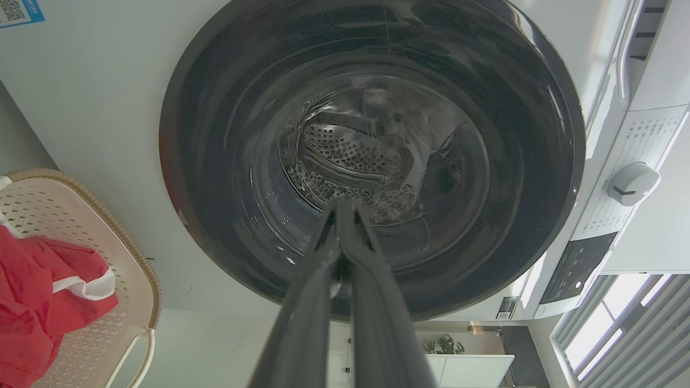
how far away is the spot at (556,112) from the camera in this shot
[A] 54 centimeters
[B] 16 centimeters
[C] 29 centimeters
[D] 9 centimeters

C

distance camera the spot at (317,141)
[A] 124 centimeters
[B] 40 centimeters
[C] 71 centimeters

B

Give the 3D distance separating the spot at (507,248) and the spot at (556,112).
[A] 10 centimeters
[B] 4 centimeters
[C] 6 centimeters
[D] 18 centimeters

D

Quick one: depth of the spot at (61,111)?
[A] 10 centimeters
[B] 19 centimeters
[C] 73 centimeters
[D] 37 centimeters

D

Please compute the straight-line distance between the spot at (666,120) and the spot at (660,160).
[A] 11 centimeters
[B] 6 centimeters

B

Compute the depth of the spot at (666,120) in camera coordinates.
[A] 10 centimeters
[B] 59 centimeters
[C] 18 centimeters
[D] 33 centimeters

D

Work out how far the spot at (114,349) is from the camera's viewpoint.
[A] 173 centimeters
[B] 83 centimeters
[C] 40 centimeters

C

